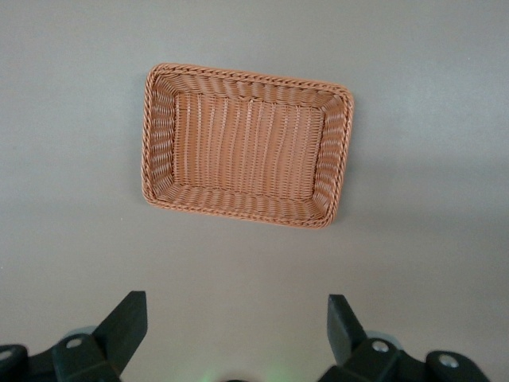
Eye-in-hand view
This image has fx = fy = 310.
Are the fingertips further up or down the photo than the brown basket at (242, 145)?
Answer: In the photo, the fingertips appear further down.
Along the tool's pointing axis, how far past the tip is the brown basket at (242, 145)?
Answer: The brown basket at (242, 145) is 41.9 cm ahead.
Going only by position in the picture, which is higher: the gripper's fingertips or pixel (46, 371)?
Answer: In the picture, the gripper's fingertips appear higher than pixel (46, 371).
